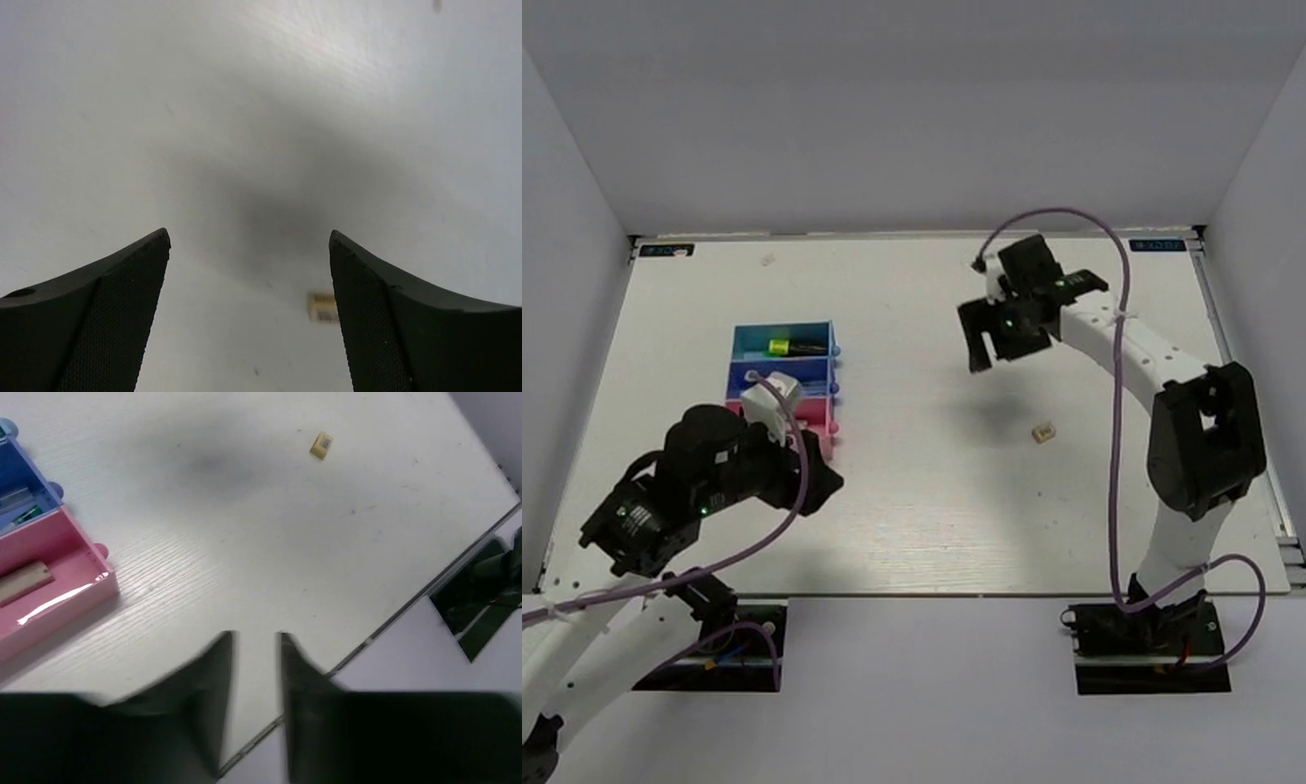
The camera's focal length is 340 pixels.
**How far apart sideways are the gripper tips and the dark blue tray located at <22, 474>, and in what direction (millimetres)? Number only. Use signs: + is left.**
+240

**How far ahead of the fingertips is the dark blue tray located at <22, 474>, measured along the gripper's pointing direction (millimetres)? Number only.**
222

